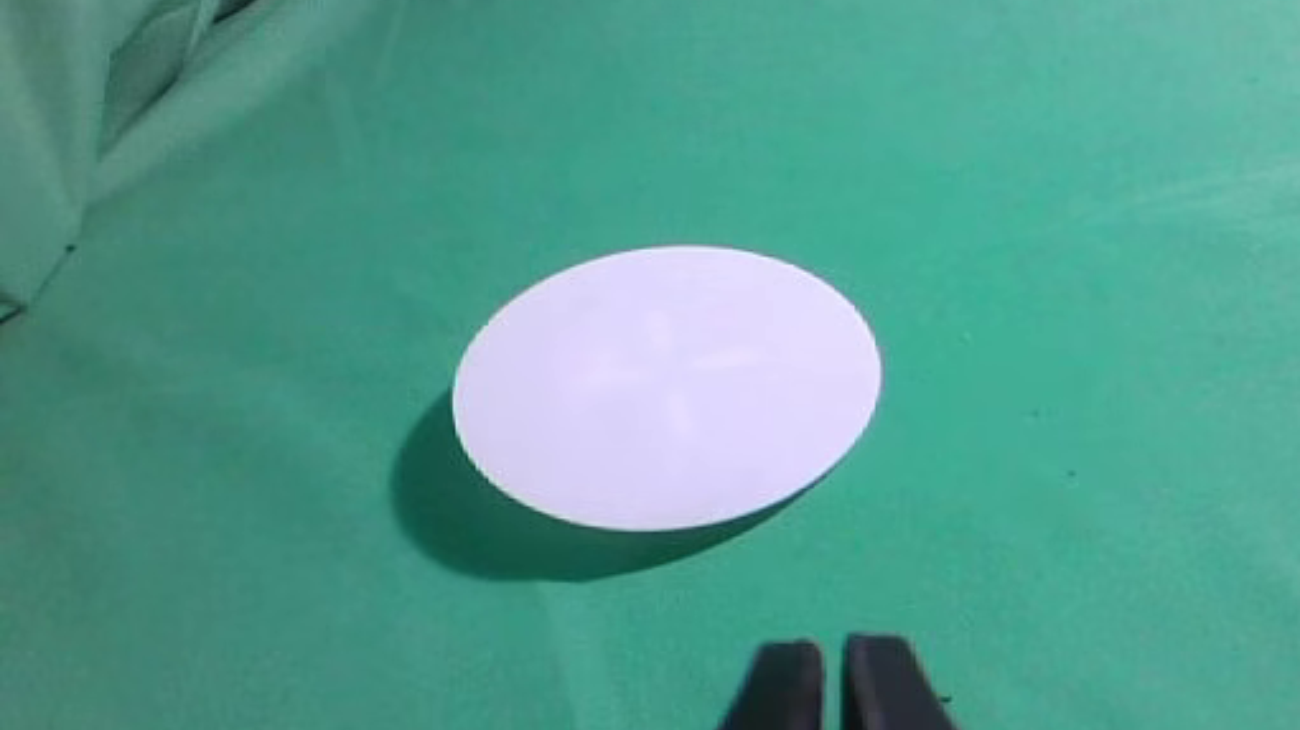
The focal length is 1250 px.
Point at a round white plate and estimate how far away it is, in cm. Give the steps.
Pixel: (657, 390)
Edges: (454, 389), (878, 389)
Size in the image = 878 - 454 = 424 px
Physical size ≈ 11.9 cm
Depth = focal length × physical size / size in the image = 1250 × 11.9 / 424 = 35.1 cm
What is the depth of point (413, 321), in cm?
40.9
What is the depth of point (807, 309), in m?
0.37
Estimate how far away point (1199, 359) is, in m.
0.33
